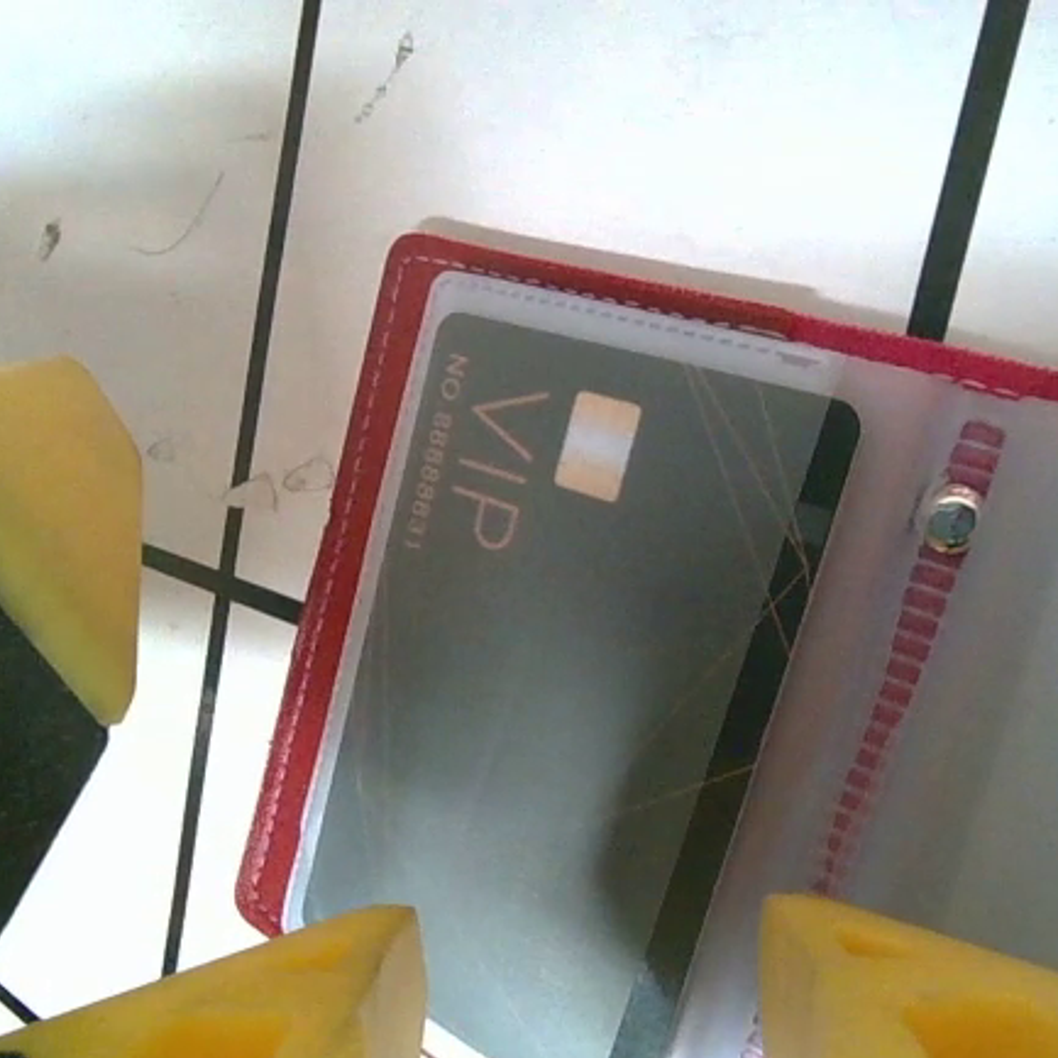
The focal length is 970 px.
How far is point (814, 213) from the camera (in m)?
0.101
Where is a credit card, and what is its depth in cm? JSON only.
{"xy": [607, 524], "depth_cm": 10.4}
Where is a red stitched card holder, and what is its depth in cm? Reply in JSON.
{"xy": [717, 599], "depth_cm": 9.8}
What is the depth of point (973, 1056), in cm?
7.1
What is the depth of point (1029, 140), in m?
0.090
